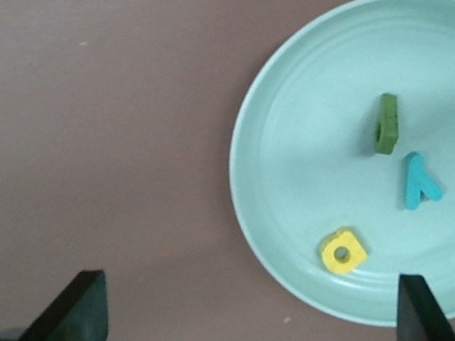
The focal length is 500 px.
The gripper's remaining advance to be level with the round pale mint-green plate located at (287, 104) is 0.129 m.
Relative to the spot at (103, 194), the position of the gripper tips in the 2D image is lower.
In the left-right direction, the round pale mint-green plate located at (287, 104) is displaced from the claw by 0.011 m right.
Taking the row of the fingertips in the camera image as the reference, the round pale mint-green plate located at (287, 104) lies above it.
